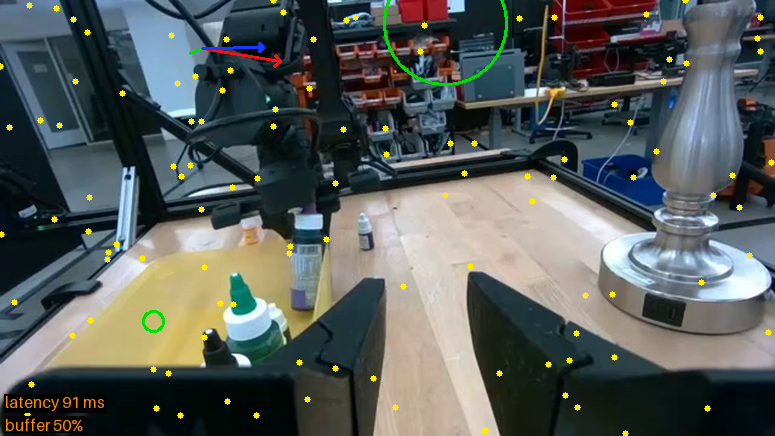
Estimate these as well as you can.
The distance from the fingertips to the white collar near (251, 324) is 16.5 centimetres.
